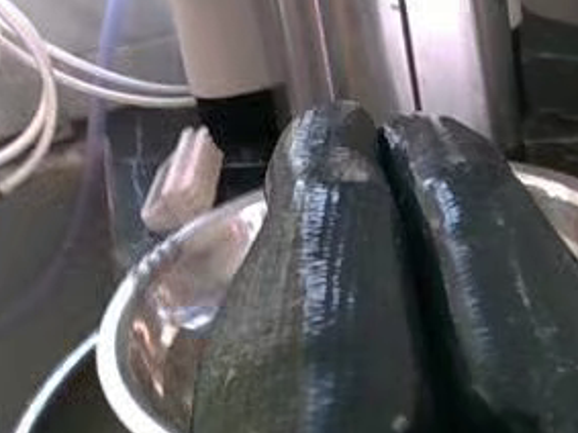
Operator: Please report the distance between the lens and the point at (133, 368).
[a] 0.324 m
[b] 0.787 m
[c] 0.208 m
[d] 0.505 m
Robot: [c] 0.208 m
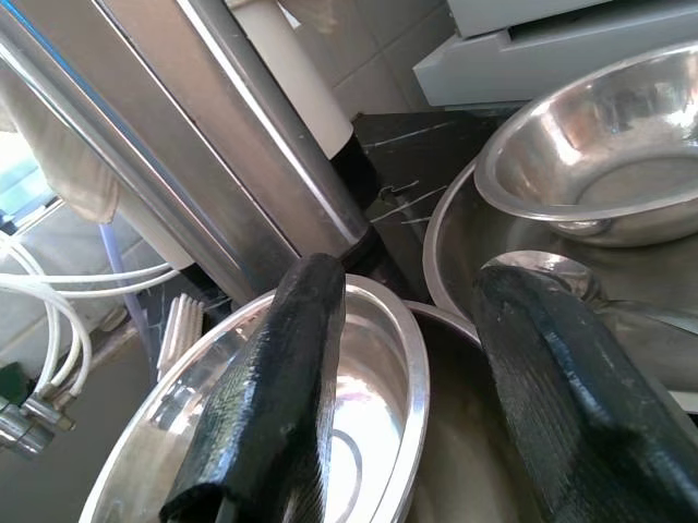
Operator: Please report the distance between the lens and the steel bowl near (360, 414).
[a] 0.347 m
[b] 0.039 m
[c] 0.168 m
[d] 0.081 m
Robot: [c] 0.168 m
